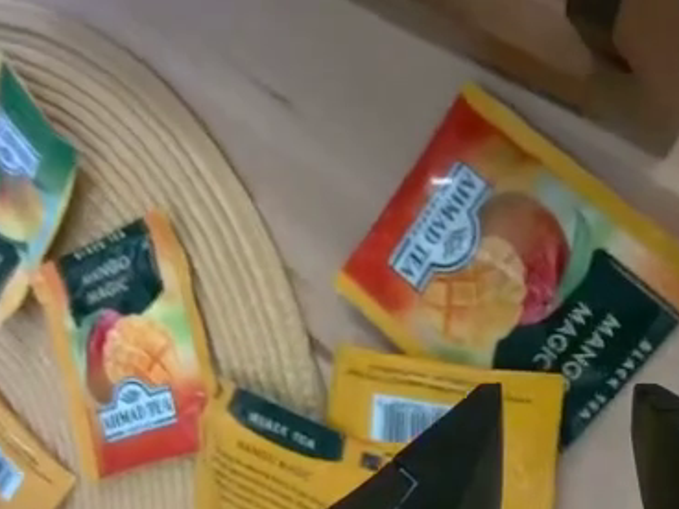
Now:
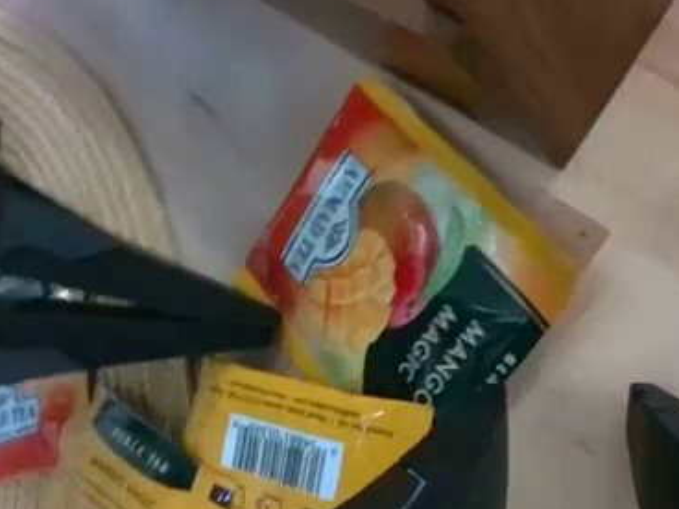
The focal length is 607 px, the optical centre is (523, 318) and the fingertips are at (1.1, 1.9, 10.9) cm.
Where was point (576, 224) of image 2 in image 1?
out of view
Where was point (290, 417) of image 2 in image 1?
[433, 393]
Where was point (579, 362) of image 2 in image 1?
out of view
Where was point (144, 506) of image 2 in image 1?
[300, 477]
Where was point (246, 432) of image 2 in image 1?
[391, 408]
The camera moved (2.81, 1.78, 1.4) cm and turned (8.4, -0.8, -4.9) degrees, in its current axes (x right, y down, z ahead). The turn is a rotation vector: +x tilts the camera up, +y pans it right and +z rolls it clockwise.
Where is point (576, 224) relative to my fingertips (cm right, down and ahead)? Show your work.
Same point in image 1: out of view, so can't triangulate
Estimated depth ≈ 12.2 cm
Right of the camera = (x - centre x) · depth / focal length = (576 - 523) · 12.2 / 607 = 1.1 cm
Down from the camera = (y - centre y) · depth / focal length = (224 - 318) · 12.2 / 607 = -1.9 cm
Offset = (right, down, depth) - fingertips = (1.1, -1.9, 12.2) - (1.1, 1.9, 10.9) = (0.0, -3.8, 1.3) cm
Between the fingers? no
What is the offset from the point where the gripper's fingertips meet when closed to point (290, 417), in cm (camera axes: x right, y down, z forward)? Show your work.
Same point in image 1: (433, 393)
Lens distortion: small
With the camera's turn undone = (433, 393) rotated by (-8.4, 0.8, 4.9) degrees = (429, 477)
Shift in x = 429 - 290 = 139 px
Pixels from centre = 429 - 523 = -94 px
Depth = (focal length · move right - pixels from centre · move ahead) / shift = (607 · 2.81 - (-94) · 1.4) / 139 = (1705.67 - (-131.6)) / 139 = 1837.27 / 139 = 13.2 cm
Right of the camera = (x - centre x) · depth / focal length = (290 - 523) · 13.2 / 607 = -5.1 cm
Down from the camera = (y - centre y) · depth / focal length = (417 - 318) · 13.2 / 607 = 2.2 cm
Offset = (right, down, depth) - fingertips = (-5.1, 2.2, 13.2) - (1.1, 1.9, 10.9) = (-6.2, 0.3, 2.3) cm
Between the fingers? no
